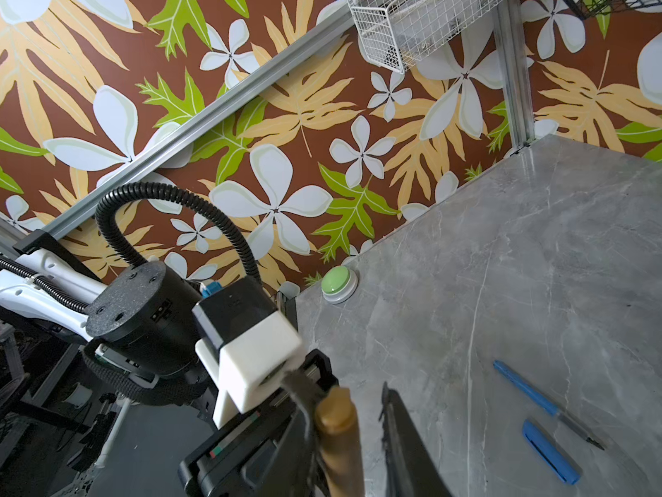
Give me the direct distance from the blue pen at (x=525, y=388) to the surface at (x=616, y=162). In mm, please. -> approx 428 millimeters
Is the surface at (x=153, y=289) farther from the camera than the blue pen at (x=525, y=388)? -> No
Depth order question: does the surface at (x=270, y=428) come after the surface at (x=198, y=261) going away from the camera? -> No
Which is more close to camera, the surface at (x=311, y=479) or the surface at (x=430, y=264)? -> It looks like the surface at (x=311, y=479) is nearer.
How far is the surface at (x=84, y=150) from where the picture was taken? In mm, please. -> Roughly 531 millimeters from the viewpoint.
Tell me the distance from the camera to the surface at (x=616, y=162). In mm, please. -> I'd estimate 463 millimeters.
